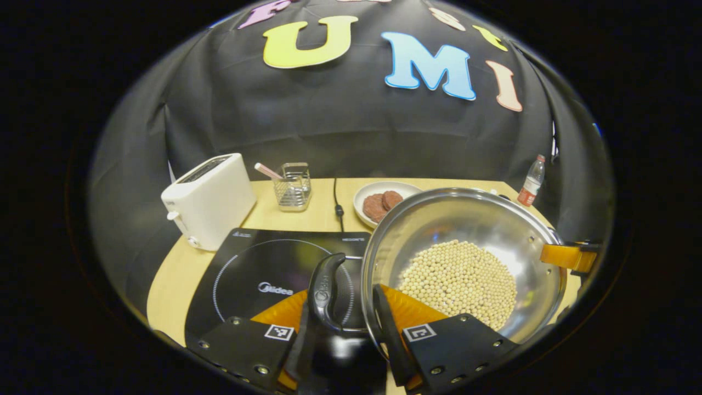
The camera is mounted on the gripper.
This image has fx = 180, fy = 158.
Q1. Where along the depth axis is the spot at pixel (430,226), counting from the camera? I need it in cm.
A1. about 23.0 centimeters

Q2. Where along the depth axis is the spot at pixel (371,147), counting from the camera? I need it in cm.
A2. about 57.9 centimeters

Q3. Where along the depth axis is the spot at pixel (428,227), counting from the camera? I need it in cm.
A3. about 22.9 centimeters

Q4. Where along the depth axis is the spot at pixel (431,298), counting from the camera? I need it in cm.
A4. about 16.5 centimeters

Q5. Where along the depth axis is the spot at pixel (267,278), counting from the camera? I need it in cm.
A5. about 21.1 centimeters

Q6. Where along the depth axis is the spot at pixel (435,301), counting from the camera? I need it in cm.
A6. about 16.1 centimeters

